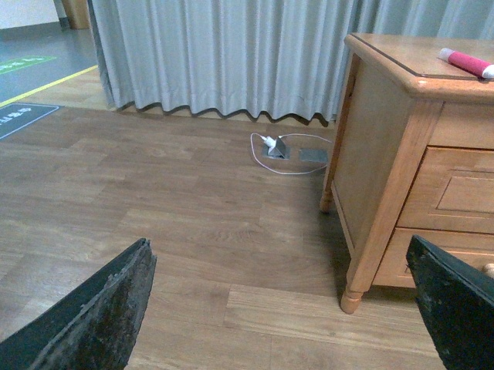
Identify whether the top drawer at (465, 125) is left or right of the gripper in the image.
I'm going with right.

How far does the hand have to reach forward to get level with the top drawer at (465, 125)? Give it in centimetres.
Around 31.6 cm forward.

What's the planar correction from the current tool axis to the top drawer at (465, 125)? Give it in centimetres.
Go 28.3 cm right and 6.3 cm down.

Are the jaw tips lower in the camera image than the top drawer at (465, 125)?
Yes.

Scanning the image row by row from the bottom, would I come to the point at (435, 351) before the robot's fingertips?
Yes.

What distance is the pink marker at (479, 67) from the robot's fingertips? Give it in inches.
Close to 16.7 in.

